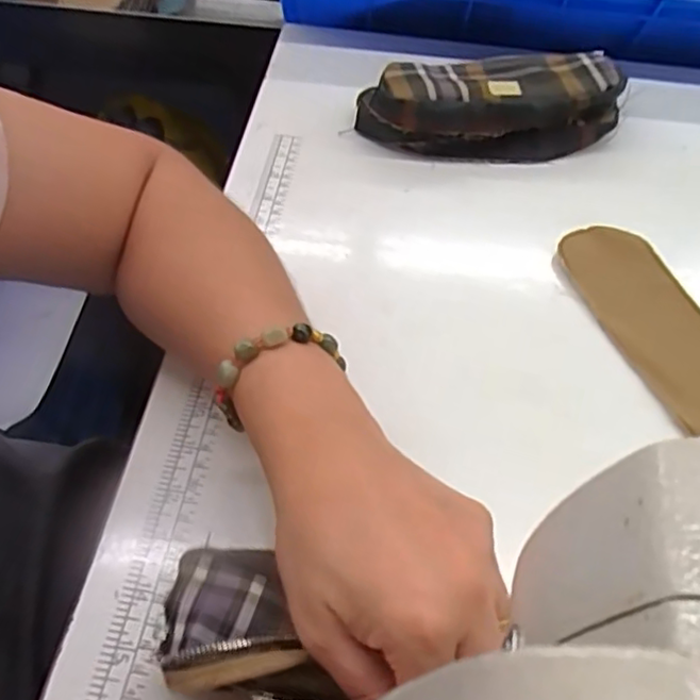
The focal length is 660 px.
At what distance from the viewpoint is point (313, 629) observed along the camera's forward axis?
0.250m

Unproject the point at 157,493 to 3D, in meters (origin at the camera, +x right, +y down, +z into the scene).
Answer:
(-0.098, 0.073, 0.336)

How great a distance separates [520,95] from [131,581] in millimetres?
423

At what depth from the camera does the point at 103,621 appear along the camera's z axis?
0.978ft

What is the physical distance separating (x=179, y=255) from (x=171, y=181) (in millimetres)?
56

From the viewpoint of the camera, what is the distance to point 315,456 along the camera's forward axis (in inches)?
10.73

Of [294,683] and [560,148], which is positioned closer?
[294,683]

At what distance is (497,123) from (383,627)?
38.7 cm

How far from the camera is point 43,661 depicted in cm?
38.8

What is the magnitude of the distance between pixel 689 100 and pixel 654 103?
34 millimetres

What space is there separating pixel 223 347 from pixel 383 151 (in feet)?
0.855

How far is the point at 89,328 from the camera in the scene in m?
0.714

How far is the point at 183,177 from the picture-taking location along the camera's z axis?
1.235ft

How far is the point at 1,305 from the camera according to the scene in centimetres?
81.6

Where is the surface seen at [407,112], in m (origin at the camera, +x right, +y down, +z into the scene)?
(0.042, -0.171, 0.475)

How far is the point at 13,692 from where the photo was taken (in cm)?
38.4

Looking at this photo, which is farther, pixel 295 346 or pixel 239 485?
pixel 239 485

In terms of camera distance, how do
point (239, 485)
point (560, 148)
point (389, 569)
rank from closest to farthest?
point (389, 569) < point (239, 485) < point (560, 148)

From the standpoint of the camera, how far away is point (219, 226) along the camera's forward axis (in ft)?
1.186

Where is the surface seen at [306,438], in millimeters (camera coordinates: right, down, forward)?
(-18, 37, 276)

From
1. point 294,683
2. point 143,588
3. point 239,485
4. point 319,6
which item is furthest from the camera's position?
point 319,6

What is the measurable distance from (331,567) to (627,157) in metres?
0.428

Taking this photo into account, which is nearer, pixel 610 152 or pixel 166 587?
pixel 166 587
